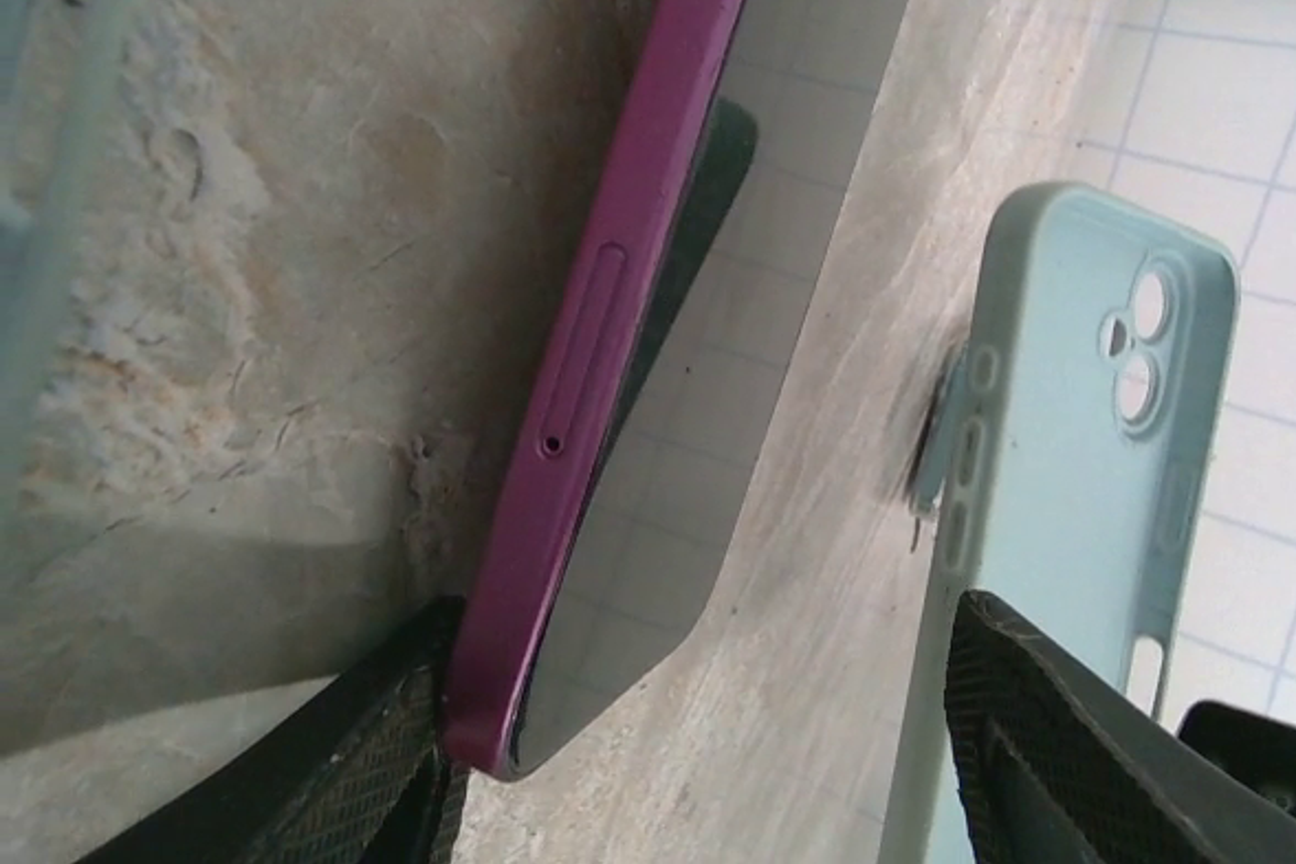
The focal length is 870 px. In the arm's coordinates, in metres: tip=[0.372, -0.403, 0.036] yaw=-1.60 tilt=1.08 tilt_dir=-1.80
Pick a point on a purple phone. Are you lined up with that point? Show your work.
Purple phone: at (639, 253)
Going straight down, the gripper lands at: (526, 552)
Offset right in the image ≈ 0.004 m
Offset up in the image ≈ 0.045 m
Image right, in the arm's axes = (cos(yaw), sin(yaw)) = (cos(-1.60), sin(-1.60)) = (-0.029, -1.000)
Image up, in the arm's axes = (-sin(yaw), cos(yaw)) = (1.000, -0.029)
Move = offset right × image right + offset up × image up = 0.004 × (-0.029, -1.000) + 0.045 × (1.000, -0.029) = (0.045, -0.005) m
Target = tip + move = (0.372, -0.403) + (0.045, -0.005) = (0.417, -0.408) m
Length of the move = √(0.045² + (-0.005)²) = 0.045 m
Lined up (within 0.02 m)? 0.045 ≥ 0.02, so no
